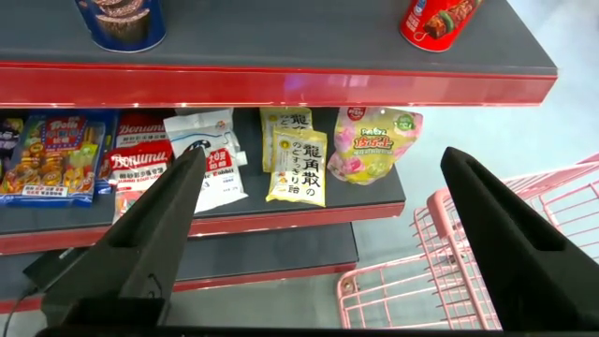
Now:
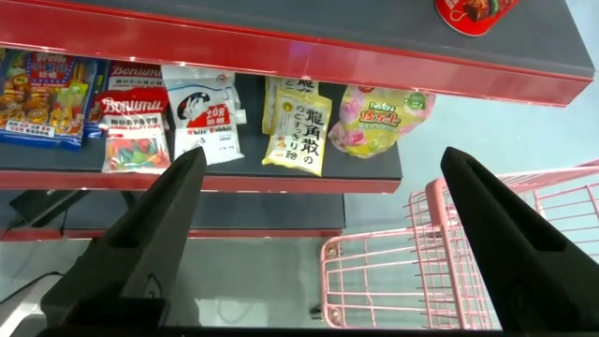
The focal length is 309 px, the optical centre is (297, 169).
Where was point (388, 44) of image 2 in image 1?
[362, 67]
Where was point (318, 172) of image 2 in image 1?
[322, 203]
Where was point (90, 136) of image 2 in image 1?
[100, 192]
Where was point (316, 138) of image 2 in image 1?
[316, 170]
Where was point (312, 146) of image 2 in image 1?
[312, 178]
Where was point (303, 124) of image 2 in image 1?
[302, 158]
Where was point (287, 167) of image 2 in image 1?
[291, 201]
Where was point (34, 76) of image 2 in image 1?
[48, 143]
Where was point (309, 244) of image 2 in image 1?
[324, 282]
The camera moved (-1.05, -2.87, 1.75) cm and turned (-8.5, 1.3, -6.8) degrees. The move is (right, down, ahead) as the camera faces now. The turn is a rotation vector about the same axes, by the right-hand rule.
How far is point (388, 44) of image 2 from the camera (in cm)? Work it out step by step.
Match in image 1: (362, 67)
Lens distortion: small
Without the rotation = (362, 67) rotated by (8.5, -1.3, 6.8) degrees = (374, 23)
Shift in y = 23 − 44 = -21 px
Pixels from centre = 23 − 169 = -146 px
Depth = (focal length × move down − pixels from centre × move ahead) / shift = (309 × (-2.87) − (-146) × 1.75) / (-21) = (-886.83 − (-255.5)) / (-21) = -631.33 / (-21) = 30.1 cm
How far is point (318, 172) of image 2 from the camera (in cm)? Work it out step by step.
Match in image 1: (322, 203)
Lens distortion: small
Without the rotation = (322, 203) rotated by (8.5, -1.3, 6.8) degrees = (313, 159)
Shift in y = 159 − 172 = -13 px
Pixels from centre = 159 − 169 = -10 px
Depth = (focal length × move down − pixels from centre × move ahead) / shift = (309 × (-2.87) − (-10) × 1.75) / (-13) = (-886.83 − (-17.5)) / (-13) = -869.33 / (-13) = 66.9 cm
